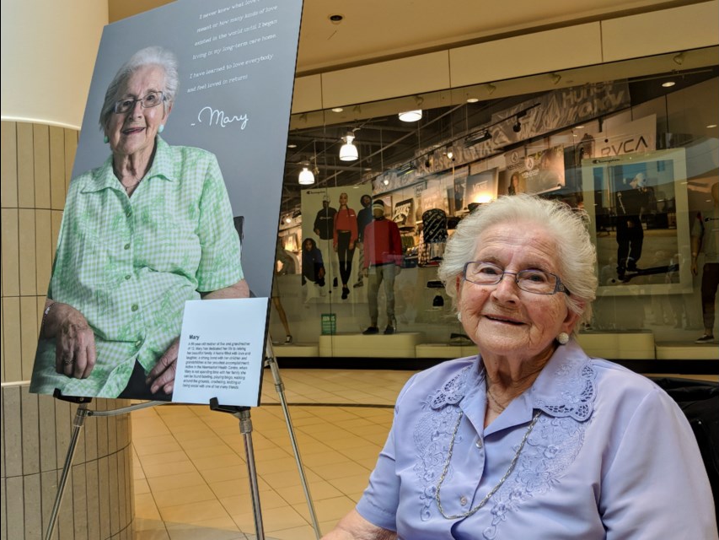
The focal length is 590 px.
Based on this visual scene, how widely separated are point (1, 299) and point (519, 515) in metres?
2.18

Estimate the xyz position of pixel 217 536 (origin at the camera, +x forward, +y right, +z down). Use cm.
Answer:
(299, -73, 136)

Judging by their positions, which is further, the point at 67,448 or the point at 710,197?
the point at 710,197

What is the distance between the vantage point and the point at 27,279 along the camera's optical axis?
2433 millimetres

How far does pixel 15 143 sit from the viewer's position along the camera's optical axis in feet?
7.94

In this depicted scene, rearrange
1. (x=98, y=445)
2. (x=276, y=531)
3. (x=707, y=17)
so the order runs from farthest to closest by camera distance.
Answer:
(x=707, y=17) → (x=276, y=531) → (x=98, y=445)

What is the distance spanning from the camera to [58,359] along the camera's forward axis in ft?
6.62

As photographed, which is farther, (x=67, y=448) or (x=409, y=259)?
(x=409, y=259)

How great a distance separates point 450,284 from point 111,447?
1945 millimetres

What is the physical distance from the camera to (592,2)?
19.8 feet

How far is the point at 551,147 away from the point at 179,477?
5.64 metres

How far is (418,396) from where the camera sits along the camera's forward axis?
143 centimetres

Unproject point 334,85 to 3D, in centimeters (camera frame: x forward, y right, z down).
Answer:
(780, -34, -245)

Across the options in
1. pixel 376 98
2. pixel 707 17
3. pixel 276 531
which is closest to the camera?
pixel 276 531

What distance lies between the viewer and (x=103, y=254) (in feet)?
6.58

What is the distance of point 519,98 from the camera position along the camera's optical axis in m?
7.09

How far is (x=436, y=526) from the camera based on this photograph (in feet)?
4.01

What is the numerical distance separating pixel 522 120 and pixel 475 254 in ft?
20.9

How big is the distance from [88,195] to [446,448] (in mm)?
1565

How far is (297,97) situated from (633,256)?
476 centimetres

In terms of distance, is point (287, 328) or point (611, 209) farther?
point (287, 328)

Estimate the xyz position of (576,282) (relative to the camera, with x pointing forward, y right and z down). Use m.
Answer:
(1.35, 0.50, 0.03)

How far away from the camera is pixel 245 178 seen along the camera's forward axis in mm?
1829
